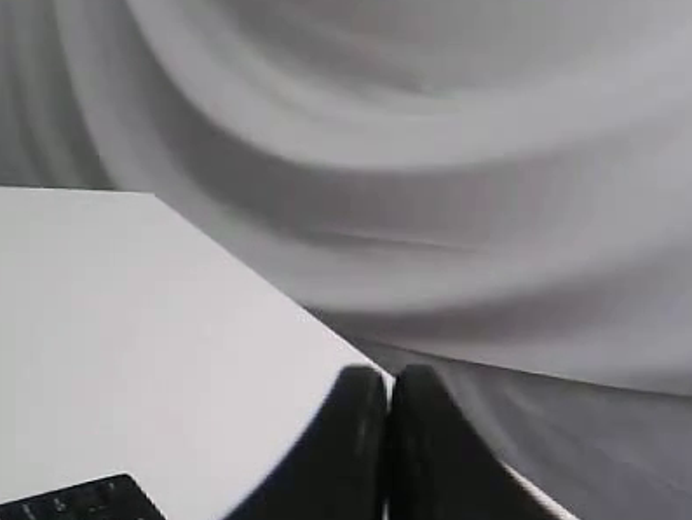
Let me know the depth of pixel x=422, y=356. I'd say 139.2 cm.
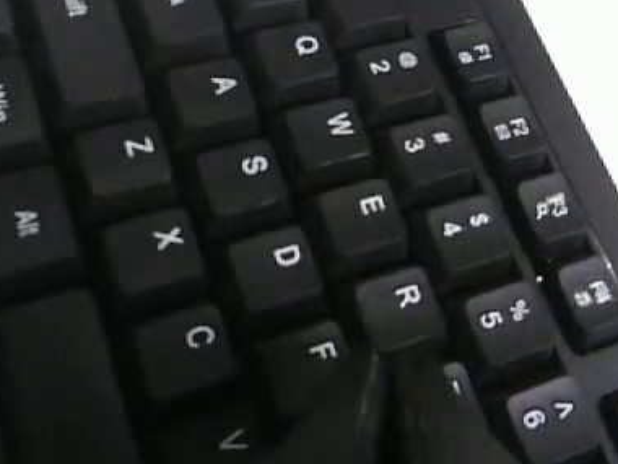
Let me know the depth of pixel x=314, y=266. I'd say 14.6 cm.
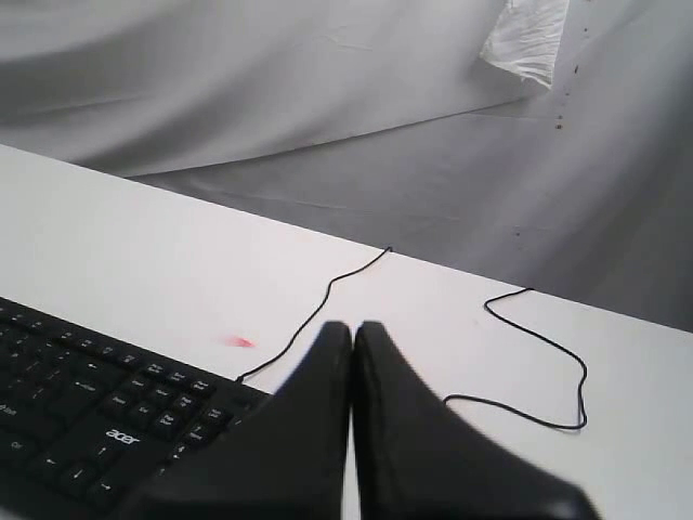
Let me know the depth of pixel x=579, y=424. I'd say 45.6 cm.
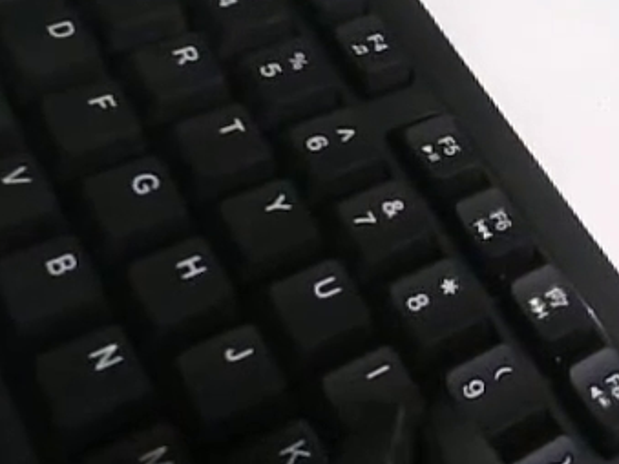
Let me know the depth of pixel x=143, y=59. I'd say 17.8 cm.
